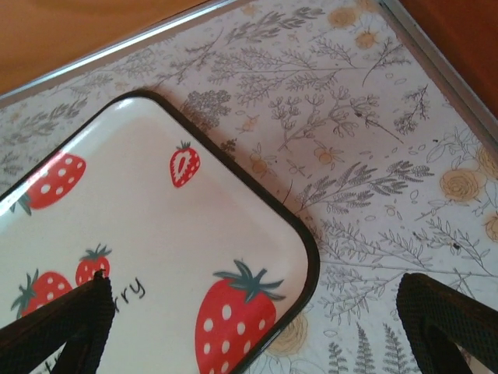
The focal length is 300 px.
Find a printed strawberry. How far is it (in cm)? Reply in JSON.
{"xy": [237, 313], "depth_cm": 22.4}
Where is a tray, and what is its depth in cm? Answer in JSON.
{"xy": [212, 266], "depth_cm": 24.0}
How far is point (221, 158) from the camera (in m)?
0.261
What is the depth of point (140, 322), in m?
0.235
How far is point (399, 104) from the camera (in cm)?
26.5
